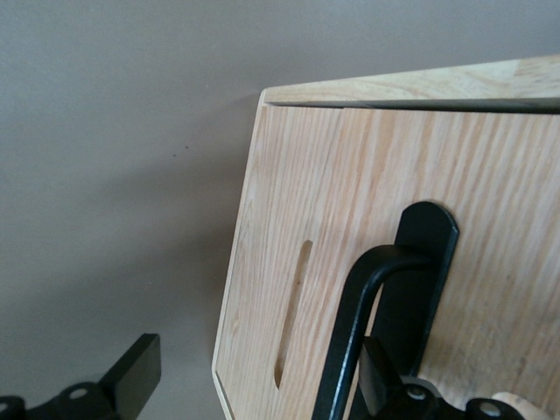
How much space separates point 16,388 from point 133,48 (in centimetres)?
33.6

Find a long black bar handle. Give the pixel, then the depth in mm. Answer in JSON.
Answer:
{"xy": [350, 332], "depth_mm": 138}

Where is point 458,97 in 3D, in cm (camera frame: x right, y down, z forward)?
(7.5, -5.0, 14.3)

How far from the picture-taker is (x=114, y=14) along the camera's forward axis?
0.914 ft

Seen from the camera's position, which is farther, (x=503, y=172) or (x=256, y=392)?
(x=256, y=392)

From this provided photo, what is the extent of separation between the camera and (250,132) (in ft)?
1.171

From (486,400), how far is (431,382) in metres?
0.040

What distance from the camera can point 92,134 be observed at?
0.970 ft

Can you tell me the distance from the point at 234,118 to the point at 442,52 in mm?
298

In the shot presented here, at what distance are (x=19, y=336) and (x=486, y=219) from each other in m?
0.388

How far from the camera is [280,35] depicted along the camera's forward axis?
34.3 centimetres

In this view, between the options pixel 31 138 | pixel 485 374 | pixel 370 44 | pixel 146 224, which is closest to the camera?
pixel 485 374

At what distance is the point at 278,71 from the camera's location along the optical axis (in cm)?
35.3

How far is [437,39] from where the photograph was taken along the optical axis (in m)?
0.431

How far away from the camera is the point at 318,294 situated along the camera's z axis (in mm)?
215

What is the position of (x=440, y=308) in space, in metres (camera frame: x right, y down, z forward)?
(0.063, 0.038, 0.135)

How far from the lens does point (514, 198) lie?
4.50 inches

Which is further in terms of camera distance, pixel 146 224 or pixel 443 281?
pixel 146 224
